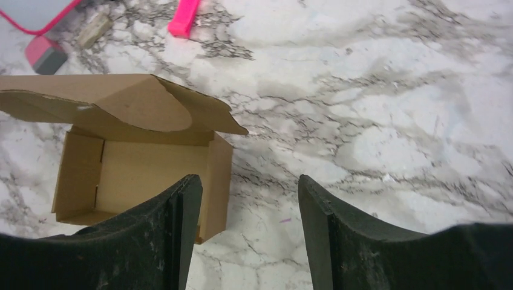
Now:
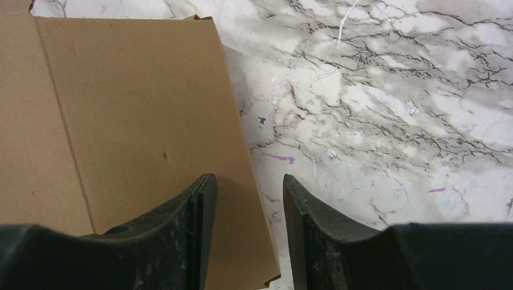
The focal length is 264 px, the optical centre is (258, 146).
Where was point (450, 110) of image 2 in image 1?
[287, 160]
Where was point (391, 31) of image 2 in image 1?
[244, 110]
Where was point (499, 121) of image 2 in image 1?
[319, 165]
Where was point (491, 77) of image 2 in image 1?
[309, 135]
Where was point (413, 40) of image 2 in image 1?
[258, 115]
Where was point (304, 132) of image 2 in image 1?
hidden
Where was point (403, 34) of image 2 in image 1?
[251, 112]
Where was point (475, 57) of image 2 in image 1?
[297, 122]
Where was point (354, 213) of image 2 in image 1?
[230, 243]
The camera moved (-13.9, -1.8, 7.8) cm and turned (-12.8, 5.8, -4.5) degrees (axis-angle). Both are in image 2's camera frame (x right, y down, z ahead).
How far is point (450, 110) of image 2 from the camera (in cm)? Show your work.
In image 1: (287, 160)
Lens distortion: small
Corrected for the turn = (287, 160) rotated by (12.8, -5.8, 4.5) degrees = (261, 102)
Disparity in x = 261 - 450 = -189 px
Pixels from centre = 261 - 258 = 3 px
Depth = (focal length * move right - pixels from centre * move ahead) / disparity = (264 * (-13.9) - 3 * 7.8) / (-189) = (-3669.6 - 23.4) / (-189) = -3693 / (-189) = 19.5 cm
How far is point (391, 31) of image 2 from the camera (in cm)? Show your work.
In image 1: (244, 110)
Lens distortion: small
Corrected for the turn = (244, 110) rotated by (12.8, -5.8, 4.5) degrees = (221, 44)
Disparity in x = 221 - 391 = -170 px
Pixels from centre = 221 - 258 = -37 px
Depth = (focal length * move right - pixels from centre * move ahead) / disparity = (264 * (-13.9) - (-37) * 7.8) / (-170) = (-3669.6 - (-288.6)) / (-170) = -3381 / (-170) = 19.9 cm
